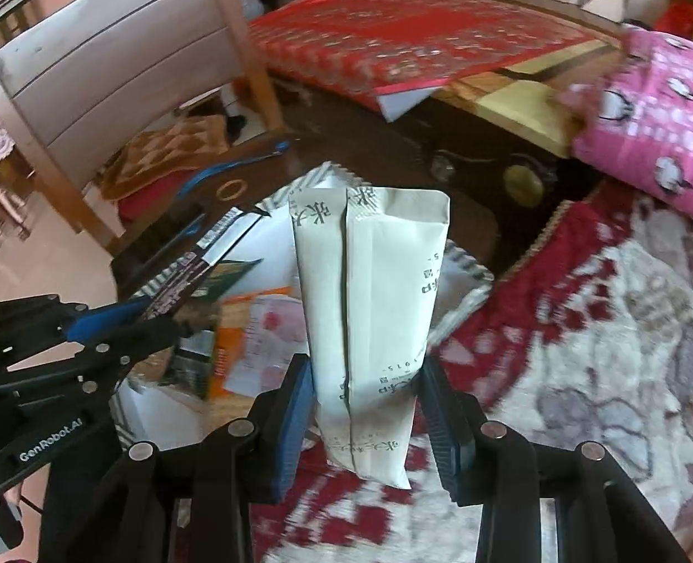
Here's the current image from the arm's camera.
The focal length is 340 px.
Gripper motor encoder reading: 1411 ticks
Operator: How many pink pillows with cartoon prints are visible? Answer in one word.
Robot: One
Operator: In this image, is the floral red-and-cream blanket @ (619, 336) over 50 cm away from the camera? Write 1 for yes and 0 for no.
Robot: 0
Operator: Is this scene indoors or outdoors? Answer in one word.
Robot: Indoors
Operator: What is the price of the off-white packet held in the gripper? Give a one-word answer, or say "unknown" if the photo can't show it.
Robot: Unknown
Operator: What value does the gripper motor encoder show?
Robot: The gripper motor encoder shows 1411 ticks.
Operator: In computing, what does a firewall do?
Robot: Filters network traffic
